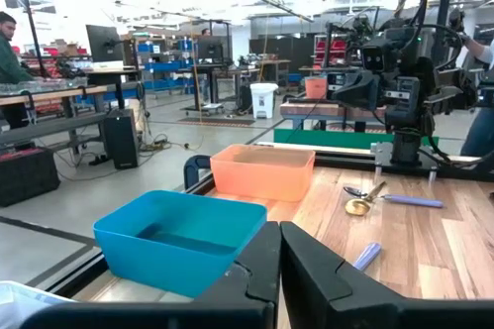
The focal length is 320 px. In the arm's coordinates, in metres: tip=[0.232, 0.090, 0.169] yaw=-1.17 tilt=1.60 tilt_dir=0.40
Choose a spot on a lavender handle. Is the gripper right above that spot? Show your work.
Lavender handle: at (371, 252)
Going straight down, the gripper lands: below the picture
Gap right in the picture ~ 0.142 m
Gap up in the picture ~ 0.270 m
Picture right, in the arm's axes = (cos(yaw), sin(yaw)) = (cos(-1.17), sin(-1.17)) = (0.390, -0.921)
Picture up, in the arm's axes = (-sin(yaw), cos(yaw)) = (0.921, 0.390)
Move = gap right * picture right + gap up * picture up = 0.142 * (0.390, -0.921) + 0.270 * (0.921, 0.390) = (0.304, -0.025) m
New position = tip + move = (0.232, 0.090) + (0.304, -0.025) = (0.536, 0.065) m
Length of the move = sqrt(0.304**2 + (-0.025)**2) = 0.305 m
Lined up (within 0.02 m)? 0.305 >= 0.02, so no
